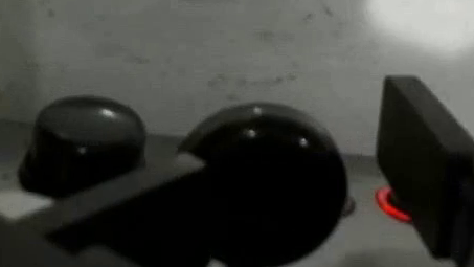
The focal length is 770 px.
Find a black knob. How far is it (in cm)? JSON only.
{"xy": [88, 141], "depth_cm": 13.5}
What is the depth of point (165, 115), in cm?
22.5
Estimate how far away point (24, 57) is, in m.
0.216
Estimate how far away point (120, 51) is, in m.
0.216
